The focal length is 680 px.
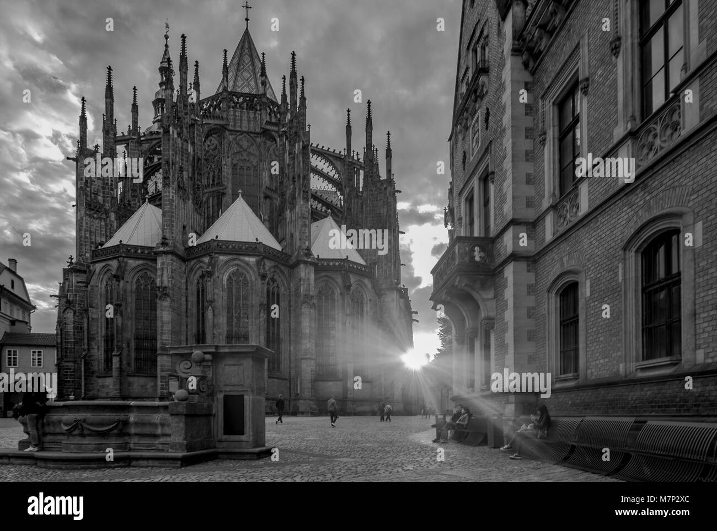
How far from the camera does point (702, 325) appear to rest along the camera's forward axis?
8531 mm

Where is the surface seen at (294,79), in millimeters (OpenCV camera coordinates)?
(-4566, -13322, 48750)

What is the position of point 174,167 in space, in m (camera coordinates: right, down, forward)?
(-11.88, -6.32, 43.78)

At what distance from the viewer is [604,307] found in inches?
460

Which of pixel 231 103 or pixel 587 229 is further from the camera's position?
pixel 231 103

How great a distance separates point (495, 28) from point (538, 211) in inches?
225

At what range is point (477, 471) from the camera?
10.9 m

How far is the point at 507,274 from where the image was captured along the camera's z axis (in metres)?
16.3

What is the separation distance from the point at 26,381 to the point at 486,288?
5073 cm

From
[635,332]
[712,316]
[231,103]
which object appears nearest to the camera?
[712,316]

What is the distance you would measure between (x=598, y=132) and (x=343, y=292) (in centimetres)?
3593

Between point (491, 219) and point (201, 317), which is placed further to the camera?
point (201, 317)

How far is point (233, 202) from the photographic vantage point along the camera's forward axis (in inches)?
1969

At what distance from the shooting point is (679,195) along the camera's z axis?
30.2ft

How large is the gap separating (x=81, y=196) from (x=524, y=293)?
41.7 meters

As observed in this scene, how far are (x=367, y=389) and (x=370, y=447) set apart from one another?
31.0 m

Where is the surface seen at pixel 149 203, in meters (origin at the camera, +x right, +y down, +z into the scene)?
(-15.77, -4.71, 51.38)

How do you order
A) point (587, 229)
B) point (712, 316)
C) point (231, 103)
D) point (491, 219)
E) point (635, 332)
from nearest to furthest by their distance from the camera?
point (712, 316) < point (635, 332) < point (587, 229) < point (491, 219) < point (231, 103)

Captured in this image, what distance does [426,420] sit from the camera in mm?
38250

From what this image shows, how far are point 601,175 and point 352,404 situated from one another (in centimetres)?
3640

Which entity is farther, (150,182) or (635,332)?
(150,182)

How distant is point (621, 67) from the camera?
1136 cm

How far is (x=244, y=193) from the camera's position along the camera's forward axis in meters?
51.7
